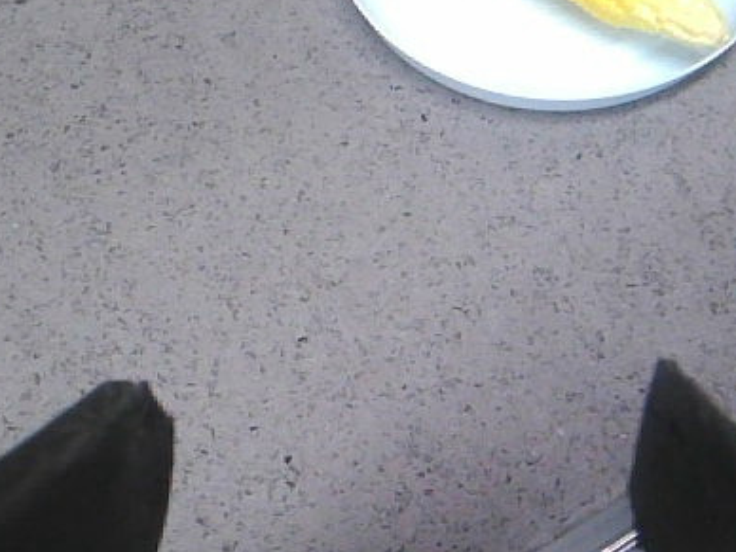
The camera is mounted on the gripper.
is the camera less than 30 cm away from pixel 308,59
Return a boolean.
false
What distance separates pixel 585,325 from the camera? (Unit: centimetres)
31.9 cm
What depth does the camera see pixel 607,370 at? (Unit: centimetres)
31.1 cm
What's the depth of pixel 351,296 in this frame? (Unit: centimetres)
32.9 cm
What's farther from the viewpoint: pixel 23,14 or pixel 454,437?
pixel 23,14
